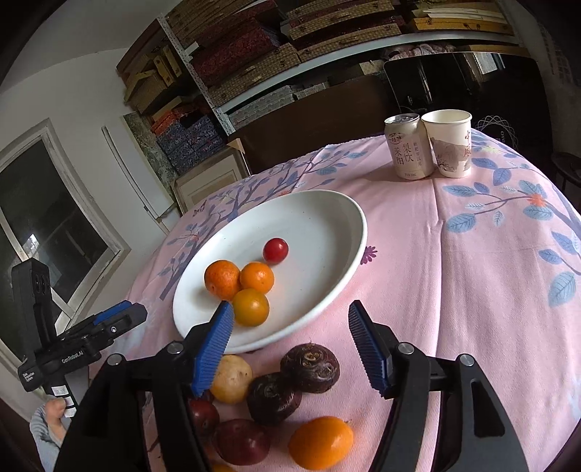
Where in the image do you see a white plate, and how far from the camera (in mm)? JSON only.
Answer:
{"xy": [327, 218], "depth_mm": 288}

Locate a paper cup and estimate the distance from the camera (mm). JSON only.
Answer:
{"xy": [450, 145], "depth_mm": 207}

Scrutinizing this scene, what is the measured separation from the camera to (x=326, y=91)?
0.874 m

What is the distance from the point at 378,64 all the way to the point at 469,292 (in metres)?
1.198

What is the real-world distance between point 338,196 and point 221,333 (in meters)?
0.226

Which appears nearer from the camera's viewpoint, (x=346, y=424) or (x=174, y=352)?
(x=174, y=352)

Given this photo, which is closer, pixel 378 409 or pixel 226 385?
pixel 378 409

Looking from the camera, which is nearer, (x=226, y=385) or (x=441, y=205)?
(x=226, y=385)

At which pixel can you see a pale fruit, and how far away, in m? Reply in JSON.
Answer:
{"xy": [231, 379], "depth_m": 0.146}

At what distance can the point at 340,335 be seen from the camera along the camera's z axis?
17.2cm

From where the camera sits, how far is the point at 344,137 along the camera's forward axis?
0.992m

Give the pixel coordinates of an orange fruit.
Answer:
[320,442]

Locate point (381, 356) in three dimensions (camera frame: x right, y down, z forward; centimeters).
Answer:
(3.3, 4.0, 7.1)

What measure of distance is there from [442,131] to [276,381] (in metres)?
0.315

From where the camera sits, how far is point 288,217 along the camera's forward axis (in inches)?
13.34

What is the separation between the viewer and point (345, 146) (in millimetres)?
497

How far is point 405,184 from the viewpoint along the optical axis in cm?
28.2

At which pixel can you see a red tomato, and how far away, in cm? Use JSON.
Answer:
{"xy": [275, 249], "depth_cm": 26.1}

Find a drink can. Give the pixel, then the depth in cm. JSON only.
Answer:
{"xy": [409, 147], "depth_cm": 24.9}

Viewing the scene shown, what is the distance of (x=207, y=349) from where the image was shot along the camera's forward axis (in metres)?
0.079

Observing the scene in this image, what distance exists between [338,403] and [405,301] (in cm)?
9.7

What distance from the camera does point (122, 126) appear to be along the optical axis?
1038mm

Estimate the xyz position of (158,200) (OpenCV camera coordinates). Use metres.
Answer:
(-0.950, -0.333, 1.364)
